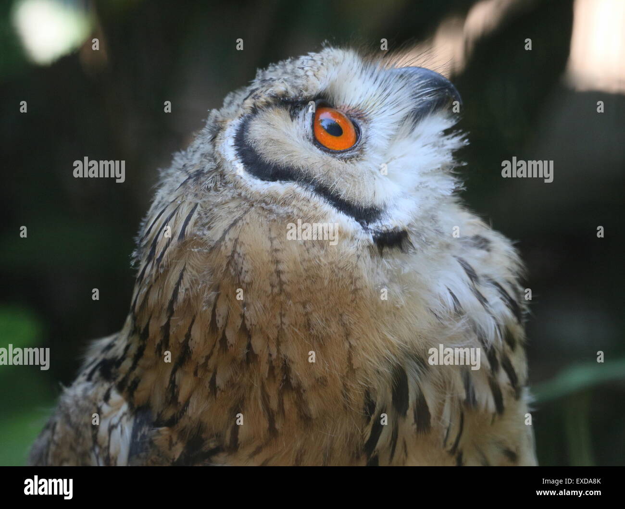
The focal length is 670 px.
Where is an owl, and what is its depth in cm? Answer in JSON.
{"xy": [311, 290], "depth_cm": 30.3}
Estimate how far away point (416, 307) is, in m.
0.323
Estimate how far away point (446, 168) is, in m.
0.343
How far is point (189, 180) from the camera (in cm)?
31.5
